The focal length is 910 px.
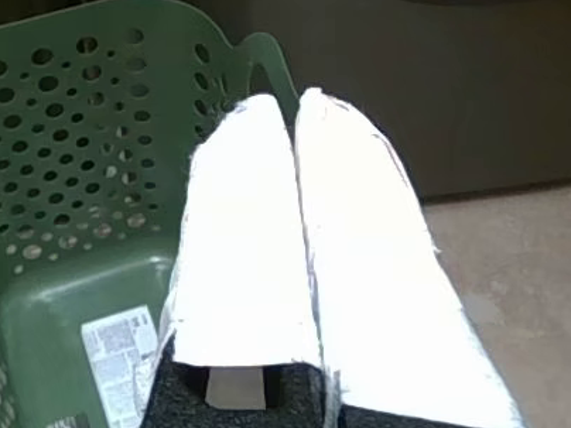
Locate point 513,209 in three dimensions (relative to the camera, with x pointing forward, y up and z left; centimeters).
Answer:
(102.2, 0.7, -24.4)

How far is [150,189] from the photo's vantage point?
90.2cm

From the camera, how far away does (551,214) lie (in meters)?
1.021

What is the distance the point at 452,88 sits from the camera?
88.2 cm

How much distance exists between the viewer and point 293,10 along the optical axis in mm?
781

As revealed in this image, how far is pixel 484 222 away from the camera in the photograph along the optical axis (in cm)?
101.0

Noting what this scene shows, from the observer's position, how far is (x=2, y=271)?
88.3 centimetres

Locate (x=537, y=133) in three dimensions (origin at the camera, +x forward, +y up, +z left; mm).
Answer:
(955, 84, -254)

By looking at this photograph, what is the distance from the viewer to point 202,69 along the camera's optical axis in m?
0.766

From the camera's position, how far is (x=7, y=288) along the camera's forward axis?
0.899 metres

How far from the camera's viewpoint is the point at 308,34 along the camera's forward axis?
80.4cm
